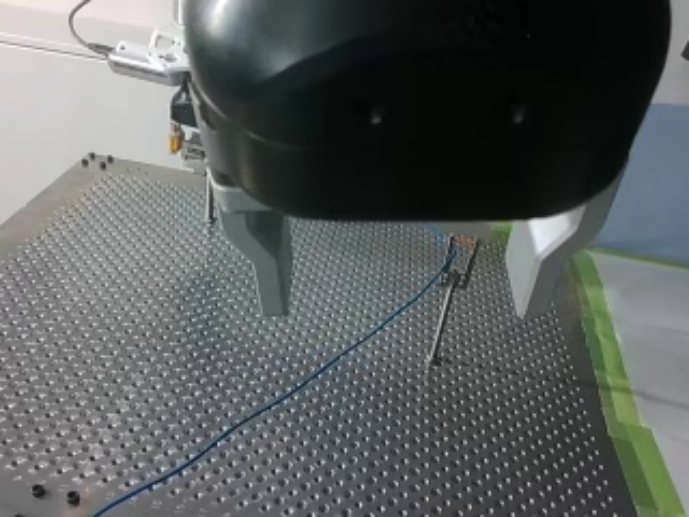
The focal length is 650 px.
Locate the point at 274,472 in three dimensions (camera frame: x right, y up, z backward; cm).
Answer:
(-6.4, -19.6, -59.5)

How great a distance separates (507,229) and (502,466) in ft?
1.781

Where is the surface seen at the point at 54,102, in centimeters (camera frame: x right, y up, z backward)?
(-68.9, 37.1, -158.5)

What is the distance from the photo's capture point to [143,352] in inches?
28.02

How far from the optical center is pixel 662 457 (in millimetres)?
683

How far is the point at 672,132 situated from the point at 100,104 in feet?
4.219

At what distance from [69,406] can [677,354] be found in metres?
0.744

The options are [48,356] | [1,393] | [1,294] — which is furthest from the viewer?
[1,294]

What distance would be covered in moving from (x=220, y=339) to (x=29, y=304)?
0.730 ft

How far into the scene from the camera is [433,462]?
2.078ft

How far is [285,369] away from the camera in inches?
28.39

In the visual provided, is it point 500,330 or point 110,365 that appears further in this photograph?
point 500,330

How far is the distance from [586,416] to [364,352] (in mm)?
258

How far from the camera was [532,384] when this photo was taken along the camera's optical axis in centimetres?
75.9

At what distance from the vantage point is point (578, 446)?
2.226 ft

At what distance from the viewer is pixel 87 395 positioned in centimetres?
64.6

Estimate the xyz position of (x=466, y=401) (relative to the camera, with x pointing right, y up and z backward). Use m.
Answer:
(0.134, -0.158, -0.715)

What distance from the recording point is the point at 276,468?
60.0cm

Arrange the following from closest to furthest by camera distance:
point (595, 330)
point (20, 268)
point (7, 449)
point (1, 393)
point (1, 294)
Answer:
point (7, 449)
point (1, 393)
point (1, 294)
point (20, 268)
point (595, 330)

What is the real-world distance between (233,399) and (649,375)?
51.4 centimetres

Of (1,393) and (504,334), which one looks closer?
(1,393)

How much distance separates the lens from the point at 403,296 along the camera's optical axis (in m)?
0.883
